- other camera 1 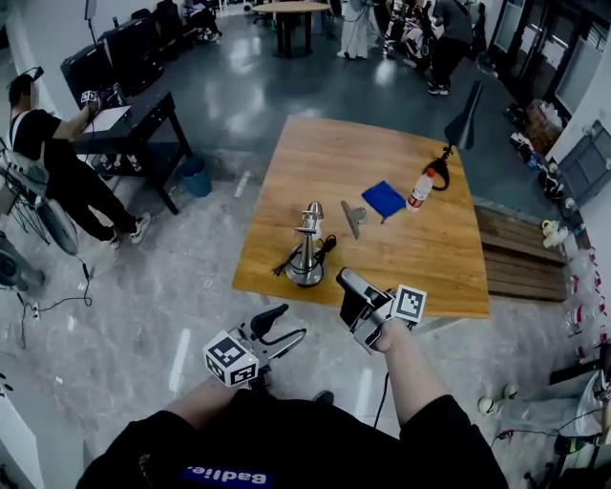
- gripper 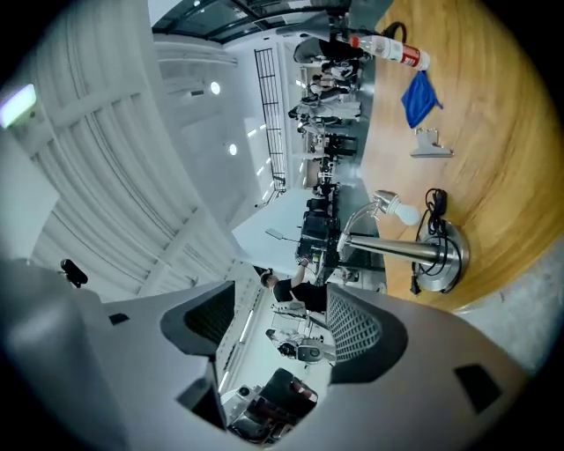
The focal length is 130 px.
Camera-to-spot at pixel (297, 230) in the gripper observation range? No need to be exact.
approximately 4.1 m
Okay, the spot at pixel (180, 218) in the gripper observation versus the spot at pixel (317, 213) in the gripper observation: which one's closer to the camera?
the spot at pixel (180, 218) in the gripper observation
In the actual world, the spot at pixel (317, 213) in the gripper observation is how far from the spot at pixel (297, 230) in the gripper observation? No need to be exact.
approximately 1.0 m
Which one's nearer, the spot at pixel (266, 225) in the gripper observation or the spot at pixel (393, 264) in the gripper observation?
the spot at pixel (393, 264) in the gripper observation
